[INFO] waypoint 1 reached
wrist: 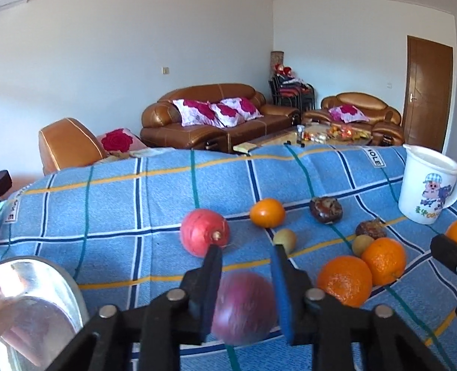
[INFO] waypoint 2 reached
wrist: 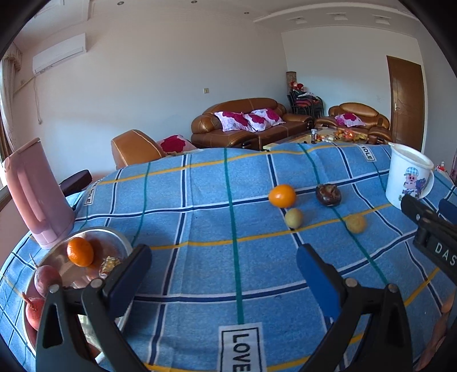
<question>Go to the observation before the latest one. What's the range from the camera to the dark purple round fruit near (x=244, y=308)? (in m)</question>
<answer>0.112 metres</answer>
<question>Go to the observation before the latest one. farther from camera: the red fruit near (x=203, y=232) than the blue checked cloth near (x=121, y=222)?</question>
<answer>no</answer>
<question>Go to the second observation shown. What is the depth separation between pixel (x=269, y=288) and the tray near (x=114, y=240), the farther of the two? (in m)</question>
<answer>0.050 metres</answer>
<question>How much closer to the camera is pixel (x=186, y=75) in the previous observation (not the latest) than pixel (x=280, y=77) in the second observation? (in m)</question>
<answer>0.555 metres</answer>
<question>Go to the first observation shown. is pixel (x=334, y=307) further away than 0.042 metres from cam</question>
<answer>yes</answer>
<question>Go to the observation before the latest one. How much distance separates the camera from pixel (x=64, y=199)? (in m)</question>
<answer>0.264 metres</answer>
